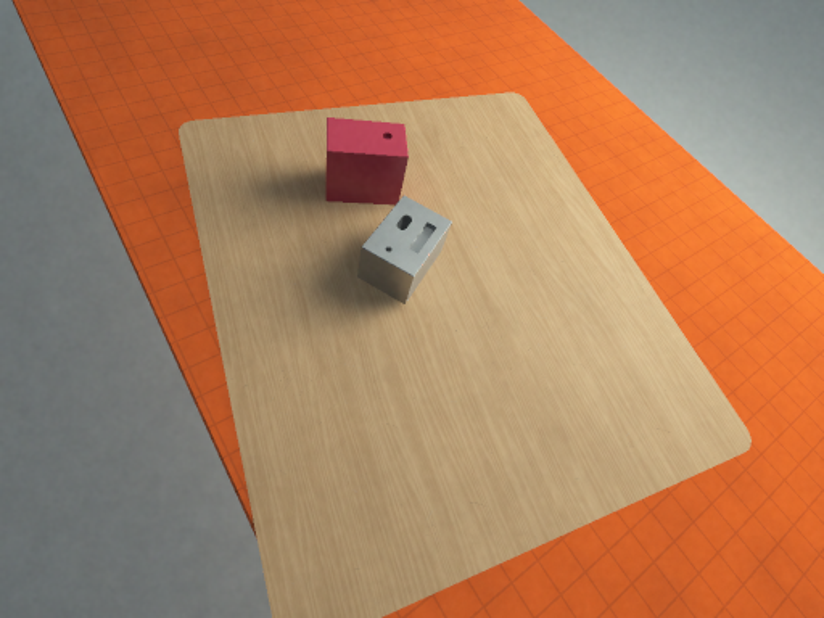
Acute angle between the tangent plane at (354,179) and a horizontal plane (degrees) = 90
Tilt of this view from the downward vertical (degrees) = 31
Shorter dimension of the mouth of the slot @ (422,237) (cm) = 1
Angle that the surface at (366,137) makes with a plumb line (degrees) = 90
